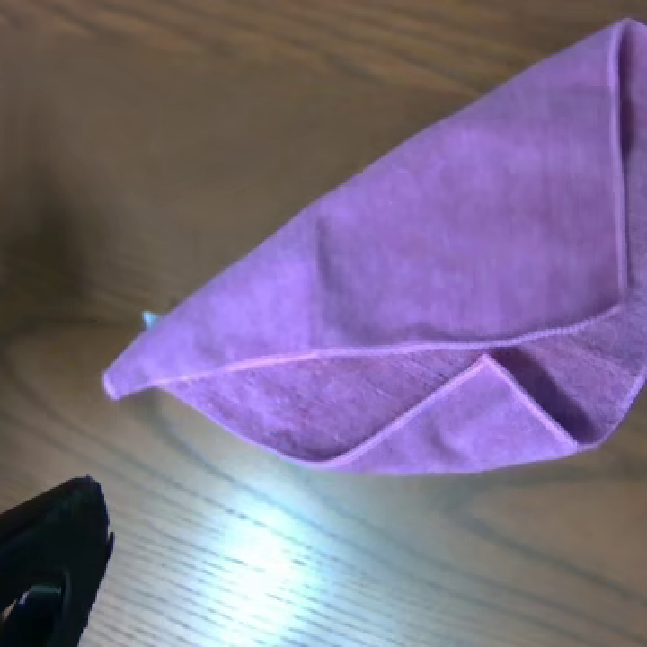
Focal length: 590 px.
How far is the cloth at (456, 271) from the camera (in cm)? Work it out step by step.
Physical span ~ 18.6 cm
Opposite edges: (381, 158), (576, 451)
Span in the image = sqrt((576 - 381)**2 + (451 - 158)**2) = 352 px
Depth = focal length * physical span / span in the image = 590 * 18.6 / 352 = 31.2 cm
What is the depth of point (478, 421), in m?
0.291
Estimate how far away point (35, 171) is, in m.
0.388
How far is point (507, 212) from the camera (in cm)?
31.5
